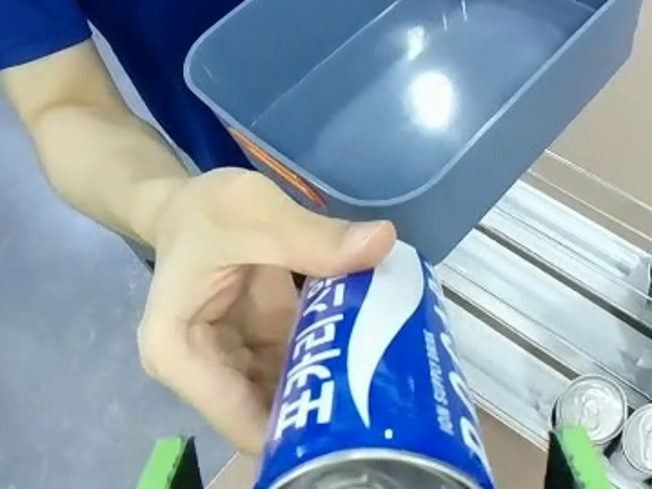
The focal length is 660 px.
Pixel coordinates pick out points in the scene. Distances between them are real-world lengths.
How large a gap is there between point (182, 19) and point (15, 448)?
1.66 metres

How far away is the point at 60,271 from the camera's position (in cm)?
197.1

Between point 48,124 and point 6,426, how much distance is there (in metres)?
1.65

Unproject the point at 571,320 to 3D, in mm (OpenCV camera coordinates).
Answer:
(231, 73, 586)

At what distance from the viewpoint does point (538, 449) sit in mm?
548

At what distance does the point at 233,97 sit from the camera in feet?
1.46

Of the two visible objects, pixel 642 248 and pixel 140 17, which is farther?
pixel 642 248

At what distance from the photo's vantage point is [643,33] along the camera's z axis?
70.4 cm

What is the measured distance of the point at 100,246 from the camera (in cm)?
196.4

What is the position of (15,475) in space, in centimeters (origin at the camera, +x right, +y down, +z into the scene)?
(-91.4, 66.7, 168.7)

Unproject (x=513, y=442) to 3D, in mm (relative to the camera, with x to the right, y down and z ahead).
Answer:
(168, 180, 559)

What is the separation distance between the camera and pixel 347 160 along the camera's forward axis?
17.79 inches

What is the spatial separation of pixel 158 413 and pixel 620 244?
1365 mm

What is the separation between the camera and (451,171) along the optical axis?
327 mm

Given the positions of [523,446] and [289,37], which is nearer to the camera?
[289,37]

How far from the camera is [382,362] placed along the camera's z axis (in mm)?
166

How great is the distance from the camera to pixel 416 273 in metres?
0.21

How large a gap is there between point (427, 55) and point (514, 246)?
0.24m

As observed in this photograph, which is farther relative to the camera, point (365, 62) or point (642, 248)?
point (642, 248)

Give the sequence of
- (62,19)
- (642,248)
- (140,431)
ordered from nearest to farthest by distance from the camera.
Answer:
(62,19) < (642,248) < (140,431)

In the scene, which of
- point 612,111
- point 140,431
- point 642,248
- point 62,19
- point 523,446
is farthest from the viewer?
point 140,431

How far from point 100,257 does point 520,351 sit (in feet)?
5.30

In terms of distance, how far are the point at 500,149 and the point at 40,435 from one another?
176.2cm
